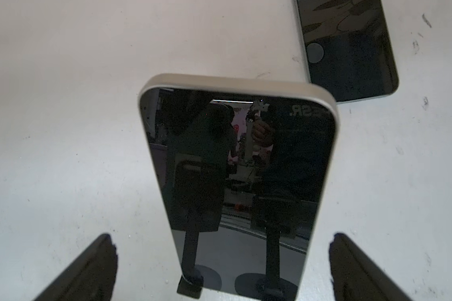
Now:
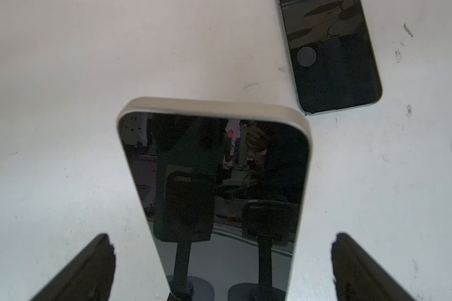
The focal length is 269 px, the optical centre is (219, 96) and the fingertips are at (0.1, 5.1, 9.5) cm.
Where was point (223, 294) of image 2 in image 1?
[230, 282]
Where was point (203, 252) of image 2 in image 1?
[210, 243]
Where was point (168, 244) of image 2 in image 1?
[176, 232]
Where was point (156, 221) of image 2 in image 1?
[166, 208]
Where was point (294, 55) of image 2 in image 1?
[306, 47]
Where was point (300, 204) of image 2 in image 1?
[320, 190]
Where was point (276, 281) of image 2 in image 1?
[284, 272]
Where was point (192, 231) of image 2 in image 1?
[200, 220]
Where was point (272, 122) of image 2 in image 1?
[295, 102]
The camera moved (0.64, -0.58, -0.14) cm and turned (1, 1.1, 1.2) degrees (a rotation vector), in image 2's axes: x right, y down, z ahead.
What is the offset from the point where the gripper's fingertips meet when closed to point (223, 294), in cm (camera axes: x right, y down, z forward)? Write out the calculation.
Match in image 1: (230, 282)
Lens distortion: small
Corrected for the turn = (230, 282) rotated by (-1, -1.1, -1.2) degrees = (229, 289)
Parallax in x = 229 - 223 = 6 px, too small to triangulate
Depth: about 15.9 cm
Right of the camera: about 0.2 cm
Down from the camera: about 10.9 cm
From the fingertips = (right, down, depth) - fingertips = (0.2, 10.9, 15.9) - (0.1, 5.1, 9.5) = (0.1, 5.8, 6.4) cm
Is that point where the fingertips would close? no
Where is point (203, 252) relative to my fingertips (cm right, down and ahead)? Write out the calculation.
Match in image 1: (210, 243)
Lens distortion: small
Corrected for the turn = (210, 243) rotated by (-1, -1.1, -1.2) degrees = (208, 249)
Parallax in x = 208 - 203 = 5 px, too small to triangulate
Depth: about 13.9 cm
Right of the camera: about -0.8 cm
Down from the camera: about 7.5 cm
From the fingertips = (right, down, depth) - fingertips = (-0.8, 7.5, 13.9) - (0.1, 5.1, 9.5) = (-0.9, 2.4, 4.4) cm
Is that point where the fingertips would close? no
